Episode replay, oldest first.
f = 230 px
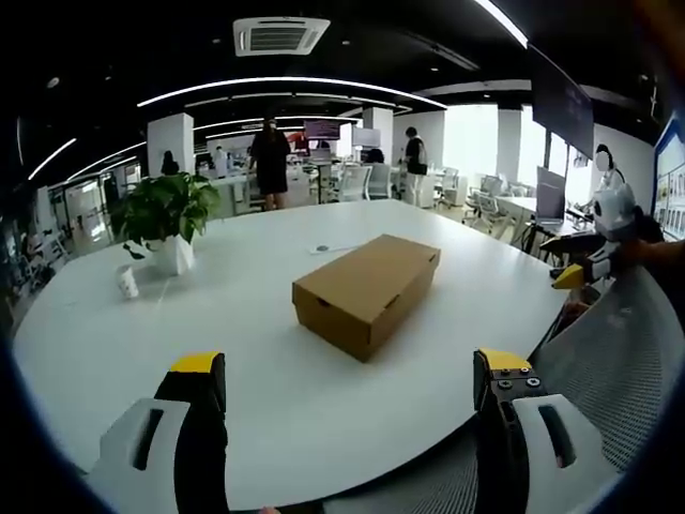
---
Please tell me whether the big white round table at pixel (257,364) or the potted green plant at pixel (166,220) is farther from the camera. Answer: the potted green plant
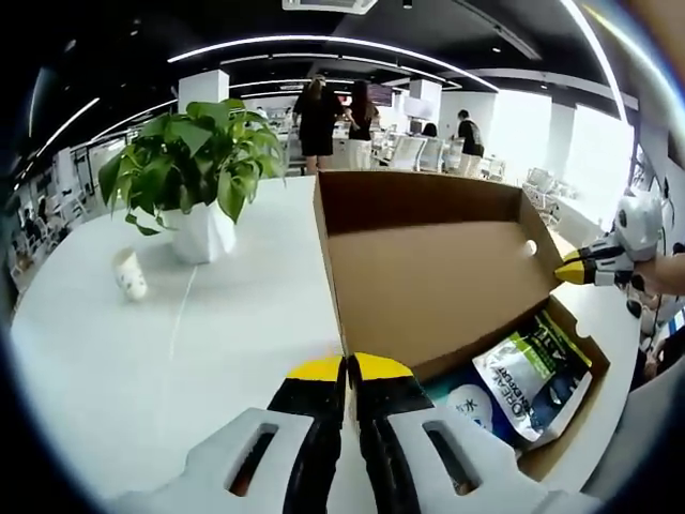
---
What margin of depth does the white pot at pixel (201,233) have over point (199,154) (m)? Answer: 0.09 m
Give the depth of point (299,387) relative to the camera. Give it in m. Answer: 0.08 m
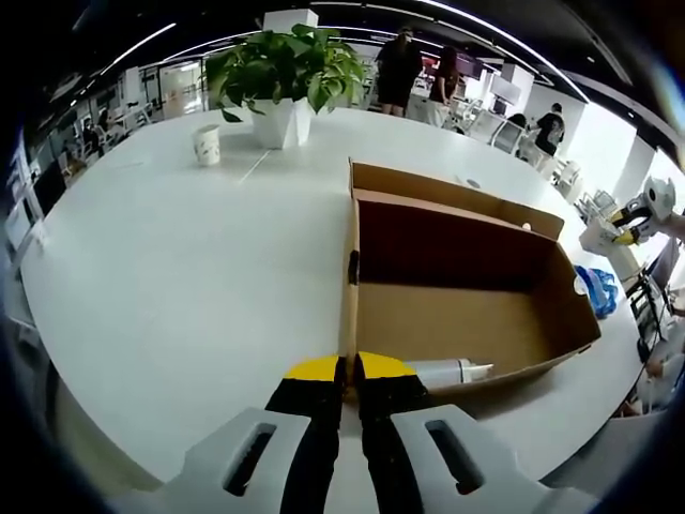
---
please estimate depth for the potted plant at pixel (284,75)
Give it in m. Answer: 0.32 m
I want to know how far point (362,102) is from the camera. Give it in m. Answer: 2.72 m
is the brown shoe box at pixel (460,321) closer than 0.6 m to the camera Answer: yes
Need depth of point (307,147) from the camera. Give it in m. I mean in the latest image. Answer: 0.50 m
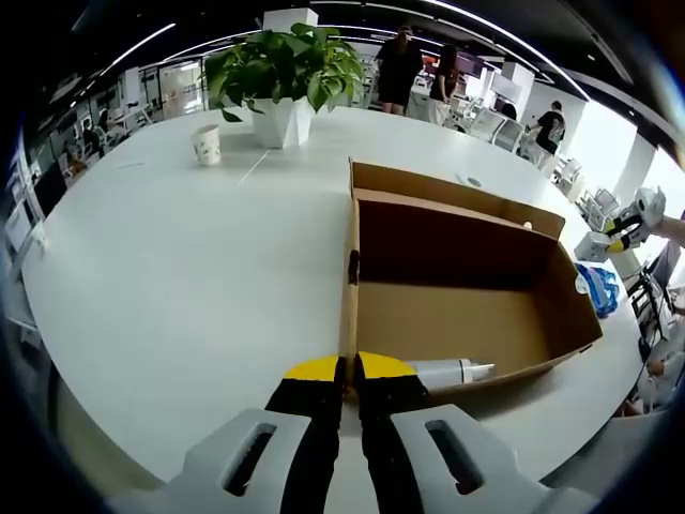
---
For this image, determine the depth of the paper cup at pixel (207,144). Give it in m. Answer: 0.37 m
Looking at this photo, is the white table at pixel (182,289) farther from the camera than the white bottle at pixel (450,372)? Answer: yes
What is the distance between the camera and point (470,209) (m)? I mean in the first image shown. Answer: 4.34 m
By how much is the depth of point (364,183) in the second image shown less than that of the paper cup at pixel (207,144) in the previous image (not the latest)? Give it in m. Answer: 0.16 m
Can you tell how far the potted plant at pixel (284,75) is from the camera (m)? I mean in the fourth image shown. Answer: 0.32 m
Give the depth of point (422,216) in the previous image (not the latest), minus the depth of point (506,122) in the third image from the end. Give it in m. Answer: -3.66 m
